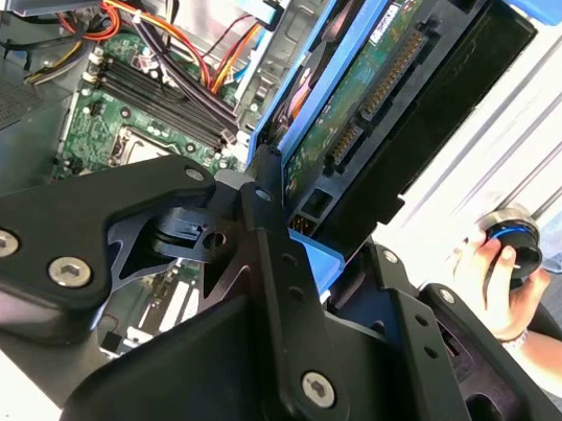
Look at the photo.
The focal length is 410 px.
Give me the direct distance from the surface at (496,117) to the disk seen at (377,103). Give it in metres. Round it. 0.37 metres
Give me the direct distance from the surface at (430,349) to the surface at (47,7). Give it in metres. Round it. 0.32 metres
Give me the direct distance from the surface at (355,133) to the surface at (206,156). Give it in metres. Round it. 0.35 metres
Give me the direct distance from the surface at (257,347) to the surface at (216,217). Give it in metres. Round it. 0.05 metres
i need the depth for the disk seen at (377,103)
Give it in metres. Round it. 0.11 metres
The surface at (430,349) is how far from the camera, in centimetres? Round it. 9 centimetres
